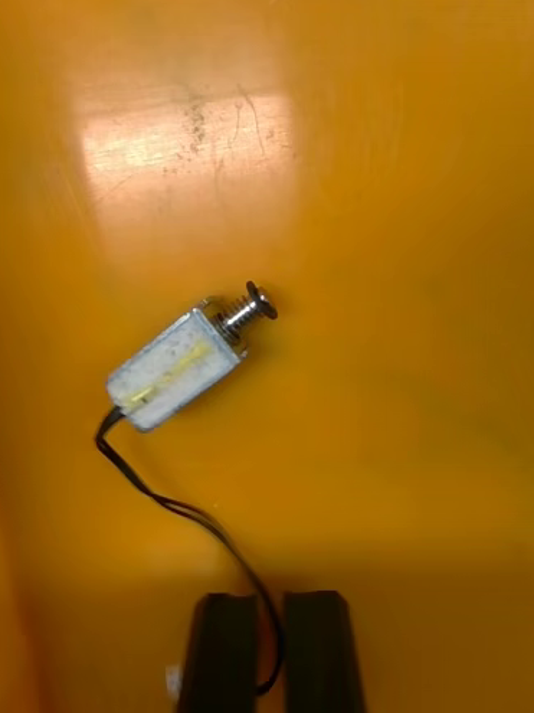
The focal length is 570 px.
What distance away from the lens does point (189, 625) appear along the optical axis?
0.365 ft

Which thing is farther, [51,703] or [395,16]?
[51,703]

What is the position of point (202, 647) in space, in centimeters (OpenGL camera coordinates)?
(-1.0, -4.6, -9.0)

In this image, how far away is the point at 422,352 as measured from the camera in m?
0.092

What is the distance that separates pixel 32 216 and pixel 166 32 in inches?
1.45

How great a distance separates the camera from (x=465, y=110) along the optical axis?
8.2 cm

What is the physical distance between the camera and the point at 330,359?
9.4cm

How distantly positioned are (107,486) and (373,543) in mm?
50

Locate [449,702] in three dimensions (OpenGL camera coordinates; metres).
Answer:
(0.035, -0.066, -0.107)

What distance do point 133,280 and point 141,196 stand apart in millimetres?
14

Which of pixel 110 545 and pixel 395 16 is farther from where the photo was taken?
pixel 110 545

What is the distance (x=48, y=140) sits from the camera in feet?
0.302

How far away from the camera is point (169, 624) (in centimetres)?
11.2

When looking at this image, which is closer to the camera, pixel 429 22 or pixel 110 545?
pixel 429 22

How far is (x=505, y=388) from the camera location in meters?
0.092

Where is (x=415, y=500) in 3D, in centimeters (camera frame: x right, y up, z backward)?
(2.6, -2.5, -9.9)

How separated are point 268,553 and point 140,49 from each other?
8.8 centimetres

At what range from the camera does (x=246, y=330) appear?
94 mm

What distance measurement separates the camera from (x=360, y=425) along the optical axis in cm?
9.7

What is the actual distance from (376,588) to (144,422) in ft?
0.173

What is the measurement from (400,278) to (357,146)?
2.2cm
